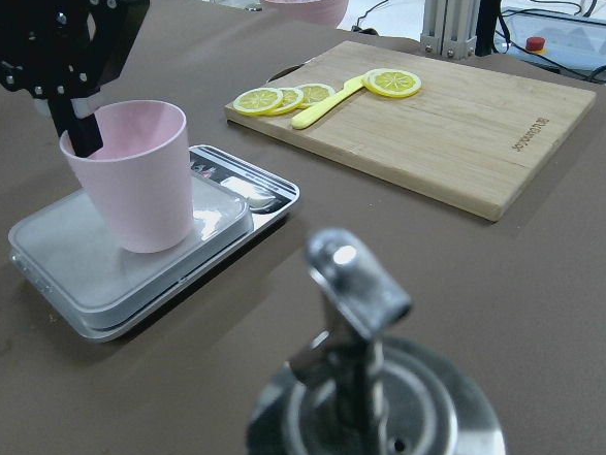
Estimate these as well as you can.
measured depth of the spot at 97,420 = 280mm
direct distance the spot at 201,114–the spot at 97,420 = 388mm
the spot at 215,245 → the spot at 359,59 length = 387mm
